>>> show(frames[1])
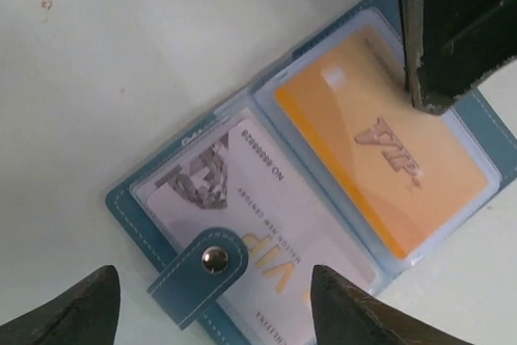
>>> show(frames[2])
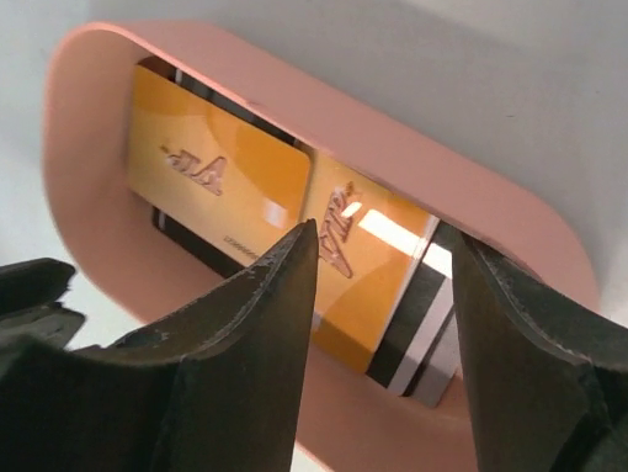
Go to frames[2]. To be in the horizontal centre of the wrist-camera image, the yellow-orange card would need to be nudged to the right.
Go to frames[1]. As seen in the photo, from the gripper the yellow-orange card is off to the right.
